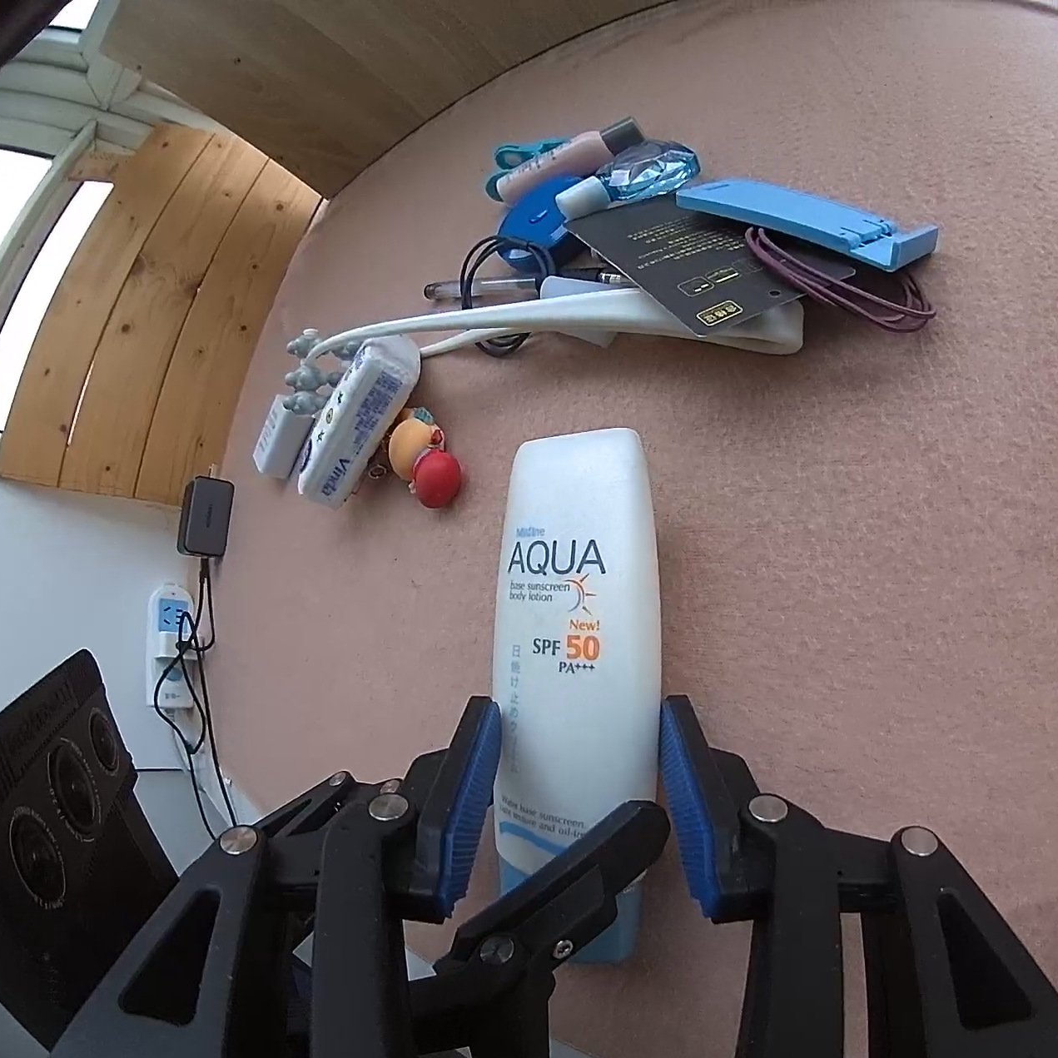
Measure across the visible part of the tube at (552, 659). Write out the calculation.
Real size ≈ 3.8 cm
Edges: (494, 659), (660, 659)
Size in pixels = 660 - 494 = 166 px
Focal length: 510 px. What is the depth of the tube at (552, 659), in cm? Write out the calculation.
Distance from the camera = focal length · real size / size in pixels = 510 · 3.8 / 166 = 11.7 cm
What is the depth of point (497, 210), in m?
0.21
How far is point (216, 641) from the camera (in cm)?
36.2
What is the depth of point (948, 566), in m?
0.10
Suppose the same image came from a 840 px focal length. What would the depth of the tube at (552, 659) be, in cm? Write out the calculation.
Distance from the camera = focal length · real size / size in pixels = 840 · 3.8 / 166 = 19.2 cm
